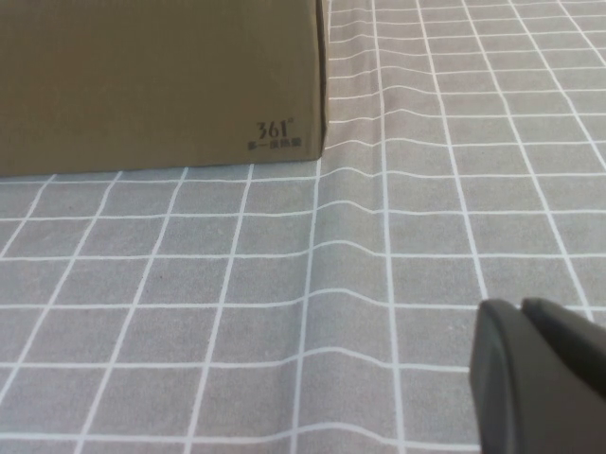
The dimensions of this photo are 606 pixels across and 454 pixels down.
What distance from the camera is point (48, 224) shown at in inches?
14.57

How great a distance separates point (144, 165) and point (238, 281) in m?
0.140

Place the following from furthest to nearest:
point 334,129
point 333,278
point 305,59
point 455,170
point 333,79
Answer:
point 333,79 → point 334,129 → point 455,170 → point 305,59 → point 333,278

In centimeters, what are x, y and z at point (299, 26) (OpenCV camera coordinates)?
(0.3, -12.2, 33.7)

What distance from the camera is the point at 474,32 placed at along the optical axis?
1.813ft

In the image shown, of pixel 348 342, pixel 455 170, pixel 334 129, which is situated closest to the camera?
pixel 348 342

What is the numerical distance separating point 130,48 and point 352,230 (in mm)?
174

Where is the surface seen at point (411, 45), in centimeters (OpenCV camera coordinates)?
(11.0, -17.7, 54.0)

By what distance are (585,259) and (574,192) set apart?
62 mm

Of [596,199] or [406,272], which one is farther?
[596,199]

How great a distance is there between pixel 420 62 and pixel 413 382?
0.338 m

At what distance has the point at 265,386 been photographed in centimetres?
26.5

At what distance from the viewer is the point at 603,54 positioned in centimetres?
50.3

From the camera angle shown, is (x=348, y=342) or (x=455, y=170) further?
(x=455, y=170)

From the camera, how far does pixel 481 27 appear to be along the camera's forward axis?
560 mm

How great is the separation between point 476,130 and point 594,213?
0.357 feet

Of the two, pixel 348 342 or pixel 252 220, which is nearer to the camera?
pixel 348 342

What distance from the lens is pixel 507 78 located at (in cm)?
47.8

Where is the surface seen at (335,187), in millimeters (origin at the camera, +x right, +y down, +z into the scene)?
(27, -30, 372)

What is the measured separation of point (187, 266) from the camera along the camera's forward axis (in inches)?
13.08

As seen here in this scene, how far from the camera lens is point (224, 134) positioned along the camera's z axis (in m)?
0.389

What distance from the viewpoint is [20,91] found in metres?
0.370

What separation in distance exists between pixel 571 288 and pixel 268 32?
0.726 feet
